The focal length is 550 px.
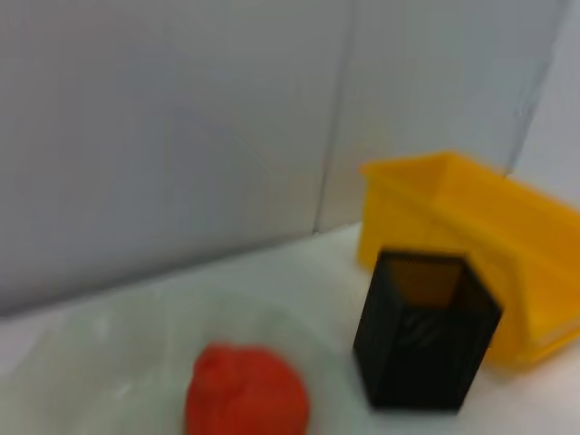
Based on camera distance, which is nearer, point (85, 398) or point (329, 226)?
point (85, 398)

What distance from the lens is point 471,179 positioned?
23.41 inches

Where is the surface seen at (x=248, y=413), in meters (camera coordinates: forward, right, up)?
(0.343, -0.022, -0.120)

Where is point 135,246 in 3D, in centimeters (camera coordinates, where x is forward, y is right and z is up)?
(50.8, -13.6, -2.5)

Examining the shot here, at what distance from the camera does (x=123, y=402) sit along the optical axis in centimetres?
39.4

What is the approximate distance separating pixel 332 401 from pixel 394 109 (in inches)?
13.86

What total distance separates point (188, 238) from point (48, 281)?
130 mm

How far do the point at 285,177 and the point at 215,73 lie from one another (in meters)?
0.146

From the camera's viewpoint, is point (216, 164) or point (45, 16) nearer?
point (45, 16)

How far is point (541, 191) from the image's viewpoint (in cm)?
84.2

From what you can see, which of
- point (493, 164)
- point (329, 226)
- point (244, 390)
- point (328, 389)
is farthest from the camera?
point (493, 164)

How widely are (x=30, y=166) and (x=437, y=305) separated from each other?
1.091ft

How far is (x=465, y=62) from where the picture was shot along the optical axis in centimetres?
67.3

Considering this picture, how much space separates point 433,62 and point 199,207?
32.1cm

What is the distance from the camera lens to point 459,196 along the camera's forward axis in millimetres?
610

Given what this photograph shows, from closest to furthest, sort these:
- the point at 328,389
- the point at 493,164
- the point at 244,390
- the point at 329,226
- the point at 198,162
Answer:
the point at 244,390, the point at 328,389, the point at 198,162, the point at 329,226, the point at 493,164

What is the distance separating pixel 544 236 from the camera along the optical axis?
0.540m

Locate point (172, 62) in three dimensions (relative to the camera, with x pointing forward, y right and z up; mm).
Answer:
(441, -88, 126)

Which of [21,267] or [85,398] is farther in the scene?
[21,267]

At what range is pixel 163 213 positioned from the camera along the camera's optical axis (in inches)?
19.97

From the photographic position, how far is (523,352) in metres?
0.444

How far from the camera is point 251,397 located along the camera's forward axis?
351mm

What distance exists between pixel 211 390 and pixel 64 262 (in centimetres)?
20.0
